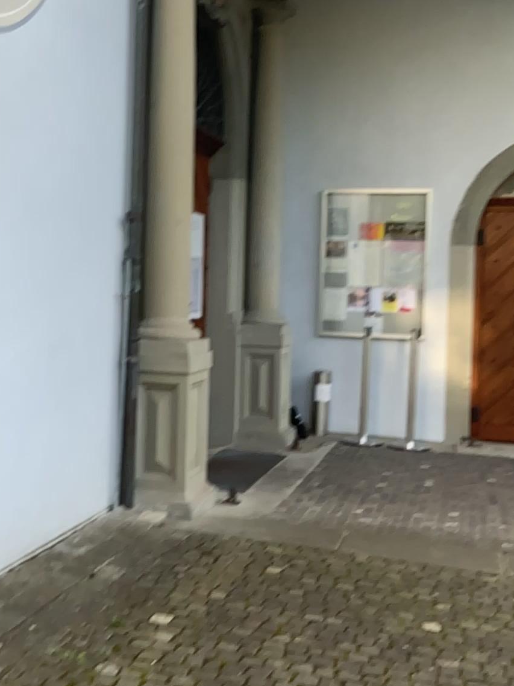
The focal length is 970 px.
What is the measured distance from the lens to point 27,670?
3.40m

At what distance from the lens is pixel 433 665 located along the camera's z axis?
149 inches

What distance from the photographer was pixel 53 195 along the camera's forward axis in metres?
4.77

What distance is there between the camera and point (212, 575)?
470cm

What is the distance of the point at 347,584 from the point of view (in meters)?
4.71

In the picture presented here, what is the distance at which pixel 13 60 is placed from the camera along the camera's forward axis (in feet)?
13.9

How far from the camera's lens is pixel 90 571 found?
4.62 meters

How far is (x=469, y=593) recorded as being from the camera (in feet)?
15.5

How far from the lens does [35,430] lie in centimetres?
481
